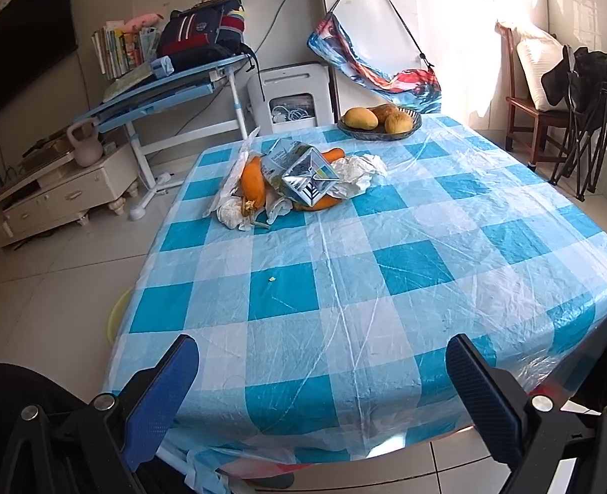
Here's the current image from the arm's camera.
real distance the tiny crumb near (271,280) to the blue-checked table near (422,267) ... 5.0in
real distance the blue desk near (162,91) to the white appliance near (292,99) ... 22.9in
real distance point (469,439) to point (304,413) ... 19.3in
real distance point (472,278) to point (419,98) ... 49.9in
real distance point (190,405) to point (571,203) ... 16.9in
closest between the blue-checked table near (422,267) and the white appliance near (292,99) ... the blue-checked table
